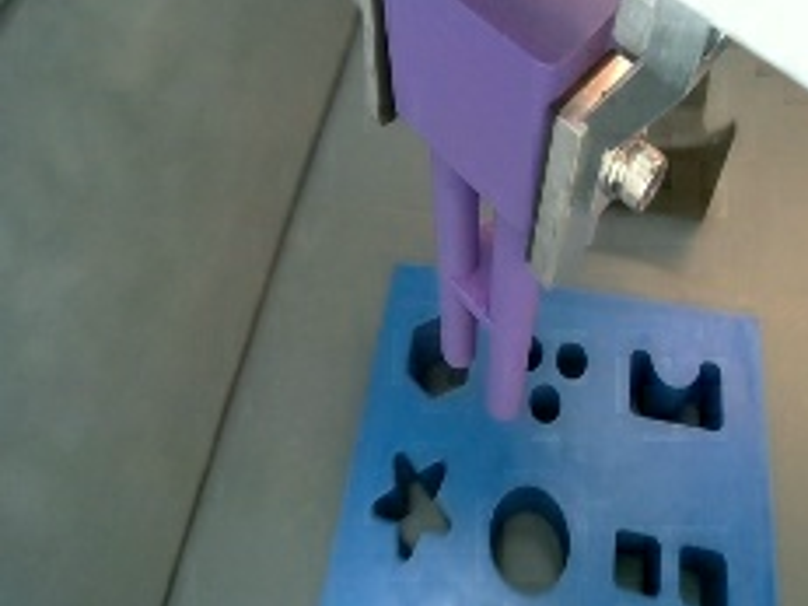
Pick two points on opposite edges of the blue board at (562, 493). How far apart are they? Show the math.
True size ≈ 22.8 cm
Opposite edges: (348, 493), (767, 493)
Size in the image = 767 − 348 = 419 px
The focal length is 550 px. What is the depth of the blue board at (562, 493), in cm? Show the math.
Depth = focal length × true size / size in the image = 550 × 22.8 / 419 = 29.9 cm
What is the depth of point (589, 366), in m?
0.327
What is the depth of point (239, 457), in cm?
38.7
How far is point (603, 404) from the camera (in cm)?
31.7
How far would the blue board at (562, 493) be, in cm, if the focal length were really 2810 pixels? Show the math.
Depth = focal length × true size / size in the image = 2810 × 22.8 / 419 = 152.9 cm
